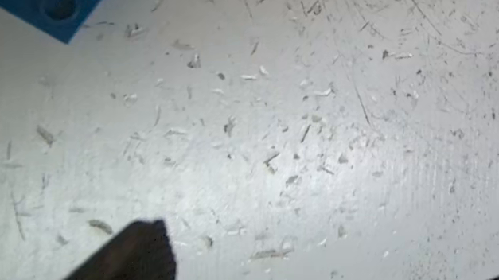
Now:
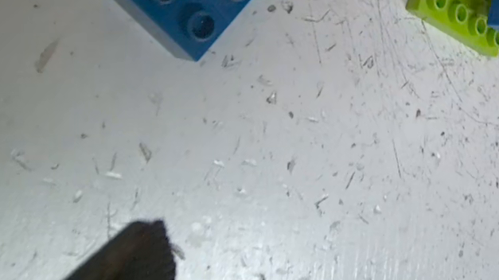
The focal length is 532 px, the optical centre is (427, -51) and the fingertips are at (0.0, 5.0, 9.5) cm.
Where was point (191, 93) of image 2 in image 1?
[92, 69]
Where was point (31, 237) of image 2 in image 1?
out of view
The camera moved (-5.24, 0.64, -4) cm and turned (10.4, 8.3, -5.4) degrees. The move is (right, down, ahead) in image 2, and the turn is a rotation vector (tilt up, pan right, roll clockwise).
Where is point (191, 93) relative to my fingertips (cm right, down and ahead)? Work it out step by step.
Same point in image 1: (92, 69)
Lens distortion: small
Corrected for the turn = (92, 69) rotated by (-10.4, -8.3, 5.4) degrees = (-70, 154)
Shift in x = -70 - 191 = -261 px
Pixels from centre = -70 - 427 = -497 px
Depth = (focal length * move right - pixels from centre * move ahead) / shift = (532 * (-5.24) - (-497) * (-4)) / (-261) = (-2787.68 - 1988) / (-261) = -4775.68 / (-261) = 18.3 cm
Right of the camera: about -8.1 cm
Down from the camera: about 4.6 cm
Offset = (right, down, depth) - fingertips = (-8.1, 4.6, 18.3) - (0.0, 5.0, 9.5) = (-8.1, -0.4, 8.8) cm
Is that point where the fingertips would close? no
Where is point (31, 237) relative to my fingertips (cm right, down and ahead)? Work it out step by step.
Same point in image 1: out of view, so can't triangulate
Depth: about 15.1 cm
Right of the camera: about -11.3 cm
Down from the camera: about 7.7 cm
Offset = (right, down, depth) - fingertips = (-11.3, 7.7, 15.1) - (0.0, 5.0, 9.5) = (-11.3, 2.7, 5.6) cm
Is that point where the fingertips would close? no
